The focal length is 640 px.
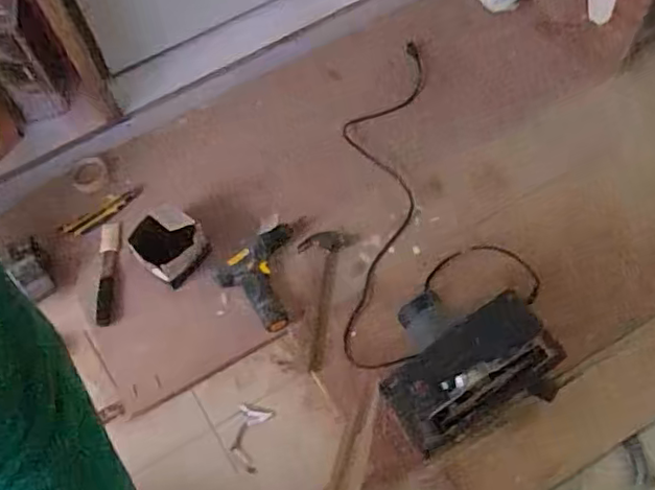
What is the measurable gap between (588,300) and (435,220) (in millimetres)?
340

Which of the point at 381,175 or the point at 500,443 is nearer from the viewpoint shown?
the point at 500,443

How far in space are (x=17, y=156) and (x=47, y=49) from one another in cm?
24.3

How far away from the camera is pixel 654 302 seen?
1.23 m

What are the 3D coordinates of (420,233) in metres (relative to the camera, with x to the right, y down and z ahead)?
(0.193, -0.022, 1.338)

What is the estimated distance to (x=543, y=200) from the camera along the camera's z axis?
128.6cm

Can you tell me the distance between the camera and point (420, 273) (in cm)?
129.1

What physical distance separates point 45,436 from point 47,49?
1237 mm

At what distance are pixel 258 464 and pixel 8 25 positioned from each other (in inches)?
40.27

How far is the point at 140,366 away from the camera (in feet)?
4.08

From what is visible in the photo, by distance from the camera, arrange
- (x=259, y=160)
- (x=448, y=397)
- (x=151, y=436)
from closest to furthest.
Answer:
1. (x=448, y=397)
2. (x=151, y=436)
3. (x=259, y=160)

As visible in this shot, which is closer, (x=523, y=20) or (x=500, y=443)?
(x=500, y=443)

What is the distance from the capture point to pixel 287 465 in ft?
3.73

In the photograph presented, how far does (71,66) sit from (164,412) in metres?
0.77

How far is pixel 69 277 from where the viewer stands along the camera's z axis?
4.309 feet

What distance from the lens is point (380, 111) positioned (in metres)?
1.53

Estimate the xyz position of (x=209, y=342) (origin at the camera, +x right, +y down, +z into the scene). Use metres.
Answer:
(-0.237, 0.196, 1.267)

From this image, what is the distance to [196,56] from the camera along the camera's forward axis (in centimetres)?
145.7

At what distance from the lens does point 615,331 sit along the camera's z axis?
47.91 inches

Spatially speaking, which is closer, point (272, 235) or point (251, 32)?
point (272, 235)

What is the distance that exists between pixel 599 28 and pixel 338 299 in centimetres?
88.5

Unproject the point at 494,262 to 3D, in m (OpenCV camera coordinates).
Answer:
(0.325, 0.037, 1.244)

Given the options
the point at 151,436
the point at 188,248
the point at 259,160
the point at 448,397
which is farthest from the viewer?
the point at 259,160
